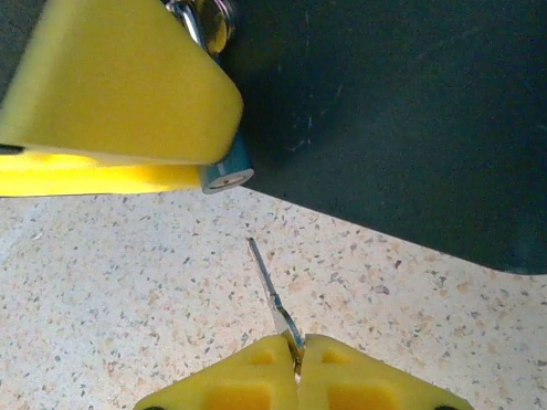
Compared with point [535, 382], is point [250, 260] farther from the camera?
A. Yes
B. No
A.
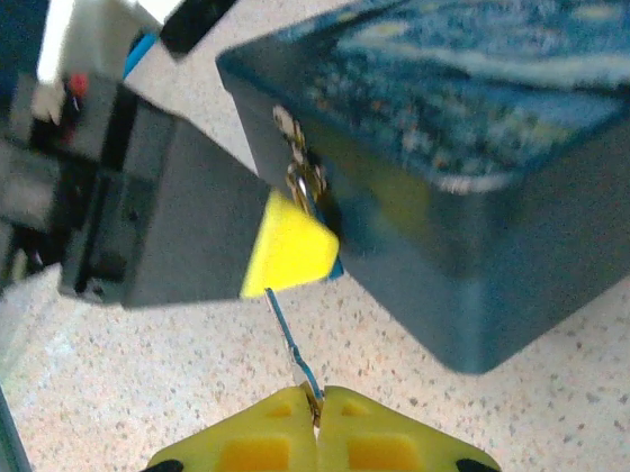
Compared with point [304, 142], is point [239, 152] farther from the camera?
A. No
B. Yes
B.
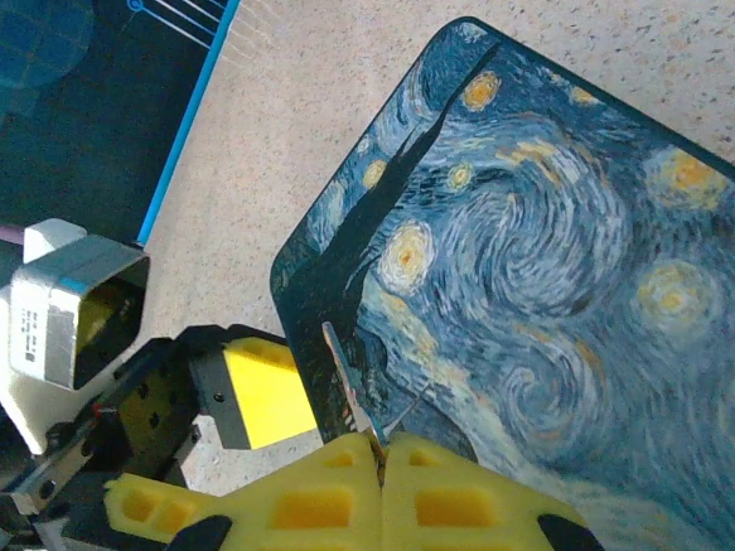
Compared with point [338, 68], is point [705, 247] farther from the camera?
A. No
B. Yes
A.
